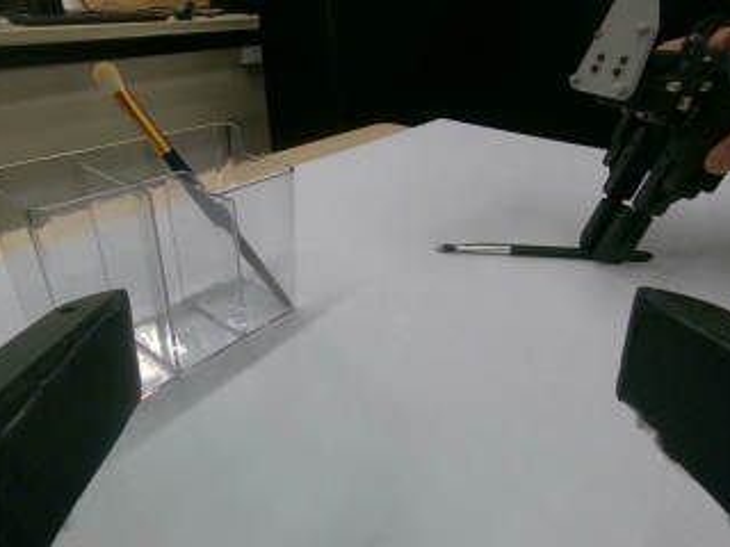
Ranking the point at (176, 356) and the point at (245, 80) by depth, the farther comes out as the point at (245, 80).
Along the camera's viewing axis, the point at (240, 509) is 7.0 inches out.
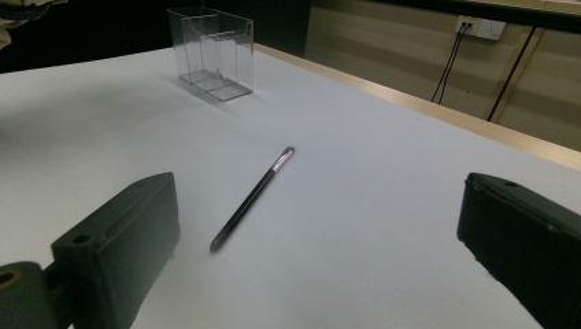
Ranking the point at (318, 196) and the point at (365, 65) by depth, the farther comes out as the point at (365, 65).
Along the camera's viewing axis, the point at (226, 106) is 16.1 inches out.
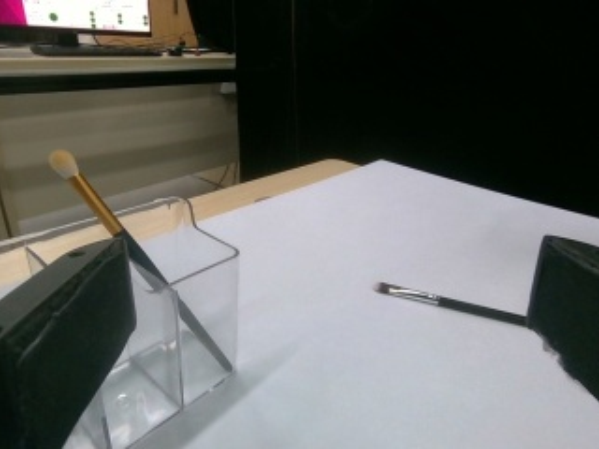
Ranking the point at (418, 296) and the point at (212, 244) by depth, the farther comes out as the point at (418, 296).
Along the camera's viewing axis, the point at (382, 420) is 9.1 inches out.
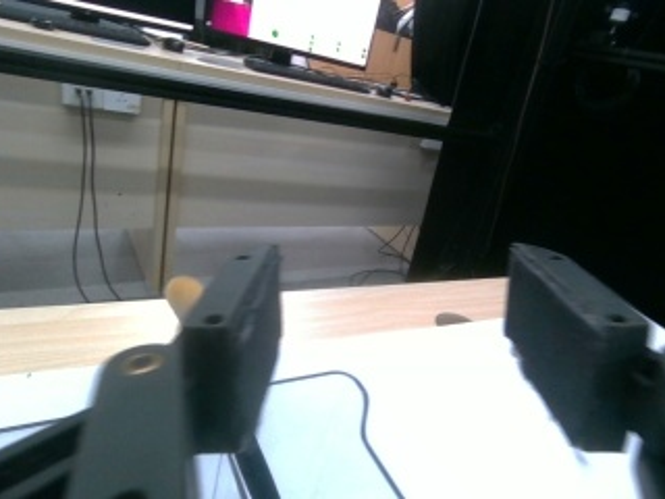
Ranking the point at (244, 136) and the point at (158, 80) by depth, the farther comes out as the point at (244, 136).
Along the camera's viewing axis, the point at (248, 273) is 3.5 inches out.
